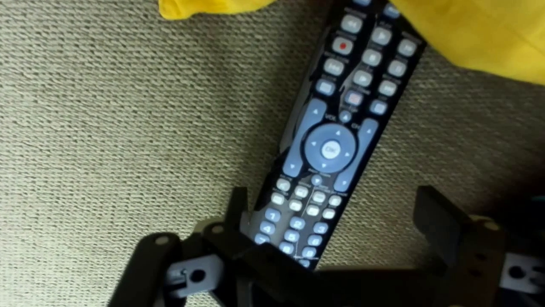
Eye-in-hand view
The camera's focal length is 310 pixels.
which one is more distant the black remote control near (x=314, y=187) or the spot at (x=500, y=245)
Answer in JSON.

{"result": "black remote control near (x=314, y=187)"}

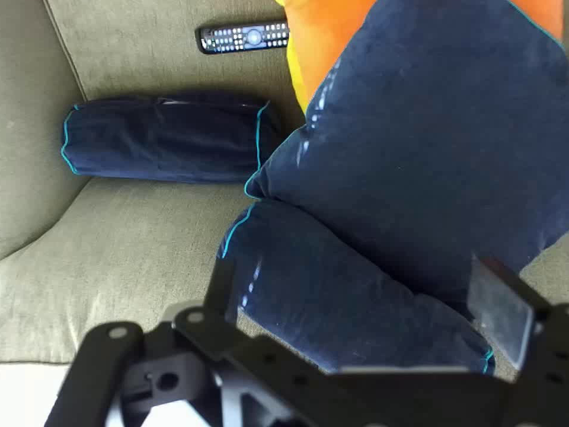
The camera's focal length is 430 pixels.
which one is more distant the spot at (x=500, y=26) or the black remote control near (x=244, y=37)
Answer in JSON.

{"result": "black remote control near (x=244, y=37)"}

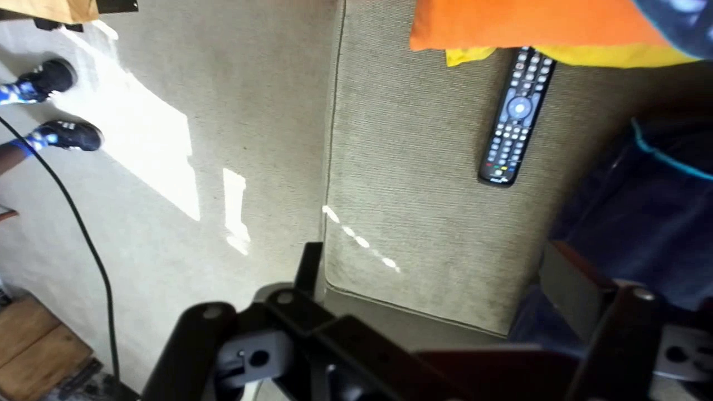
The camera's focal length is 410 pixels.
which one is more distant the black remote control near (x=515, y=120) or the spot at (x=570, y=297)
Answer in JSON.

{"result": "black remote control near (x=515, y=120)"}

